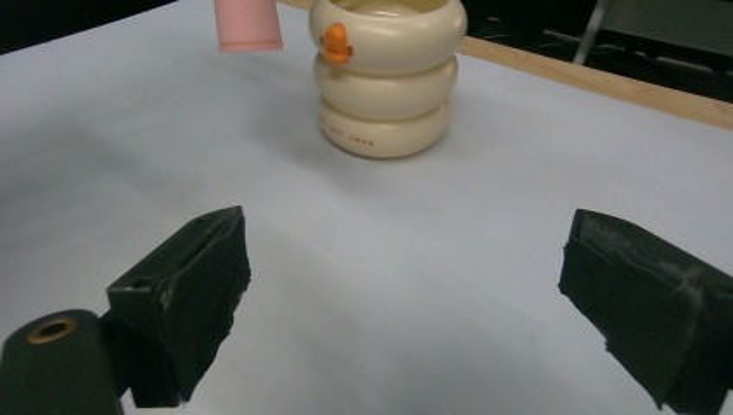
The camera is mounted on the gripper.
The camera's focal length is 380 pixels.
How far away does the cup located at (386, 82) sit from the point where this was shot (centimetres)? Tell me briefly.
The camera sees the cup located at (386, 82) at a depth of 23.1 cm.
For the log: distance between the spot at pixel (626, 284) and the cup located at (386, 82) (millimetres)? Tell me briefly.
Straight-line distance, the spot at pixel (626, 284) to the cup located at (386, 82): 187 mm.
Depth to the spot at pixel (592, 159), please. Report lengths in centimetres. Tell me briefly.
Relative to the camera, the spot at pixel (592, 159) sits at a depth of 27.6 cm.
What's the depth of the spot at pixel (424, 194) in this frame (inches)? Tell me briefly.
The z-distance from the camera to the spot at pixel (424, 194) is 9.9 in.
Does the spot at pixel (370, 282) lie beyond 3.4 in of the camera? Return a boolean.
True
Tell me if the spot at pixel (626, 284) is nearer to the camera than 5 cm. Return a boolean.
False
